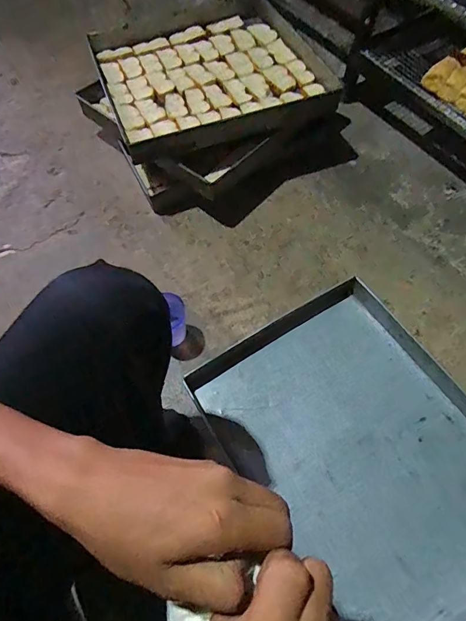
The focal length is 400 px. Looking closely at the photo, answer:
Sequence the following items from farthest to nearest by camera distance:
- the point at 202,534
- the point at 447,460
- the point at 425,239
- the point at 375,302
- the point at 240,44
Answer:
1. the point at 240,44
2. the point at 425,239
3. the point at 375,302
4. the point at 447,460
5. the point at 202,534

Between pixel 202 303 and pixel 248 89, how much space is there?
1.762 feet

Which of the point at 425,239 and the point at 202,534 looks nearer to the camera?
the point at 202,534

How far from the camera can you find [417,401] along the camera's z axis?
2.487 feet

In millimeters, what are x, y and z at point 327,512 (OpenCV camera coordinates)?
(156, 331, 676)

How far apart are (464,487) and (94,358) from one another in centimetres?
65.7

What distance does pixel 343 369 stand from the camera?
0.786 meters

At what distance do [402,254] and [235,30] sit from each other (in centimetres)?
76.5

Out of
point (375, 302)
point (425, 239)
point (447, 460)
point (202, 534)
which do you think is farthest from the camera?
point (425, 239)

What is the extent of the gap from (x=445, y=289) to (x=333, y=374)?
329 millimetres

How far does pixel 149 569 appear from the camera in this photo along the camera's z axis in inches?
8.83

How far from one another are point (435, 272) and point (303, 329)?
0.337 m

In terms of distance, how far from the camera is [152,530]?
0.733ft

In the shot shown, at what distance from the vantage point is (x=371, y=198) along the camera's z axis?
99.1 cm

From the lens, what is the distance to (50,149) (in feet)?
3.648

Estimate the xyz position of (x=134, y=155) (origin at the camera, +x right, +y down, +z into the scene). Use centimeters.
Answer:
(-21.1, -33.2, 83.3)

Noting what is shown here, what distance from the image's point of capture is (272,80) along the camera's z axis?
982mm

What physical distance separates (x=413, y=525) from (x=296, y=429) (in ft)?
0.756

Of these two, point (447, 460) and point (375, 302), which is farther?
point (375, 302)

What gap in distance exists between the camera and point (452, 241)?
928 millimetres

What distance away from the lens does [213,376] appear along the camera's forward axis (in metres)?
0.767

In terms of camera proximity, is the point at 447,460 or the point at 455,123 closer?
the point at 447,460

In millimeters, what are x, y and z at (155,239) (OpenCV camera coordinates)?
(-183, -169, 929)
